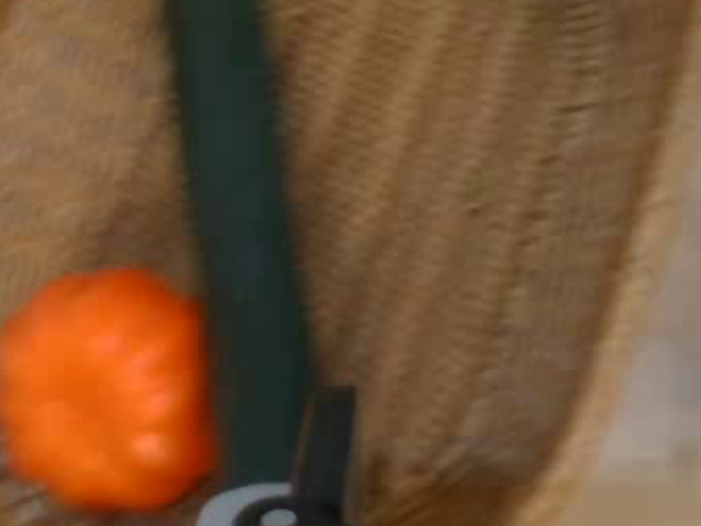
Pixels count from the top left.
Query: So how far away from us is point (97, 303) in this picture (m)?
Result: I'd estimate 0.414 meters.
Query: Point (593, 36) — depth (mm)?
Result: The camera is 452 millimeters from point (593, 36).
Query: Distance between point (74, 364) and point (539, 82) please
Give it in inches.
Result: Close to 7.5 inches.
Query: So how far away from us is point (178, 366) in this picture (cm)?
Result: 40.9 centimeters from the camera.
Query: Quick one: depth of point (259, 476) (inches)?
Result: Approximately 15.1 inches.
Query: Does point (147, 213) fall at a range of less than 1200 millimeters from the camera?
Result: Yes
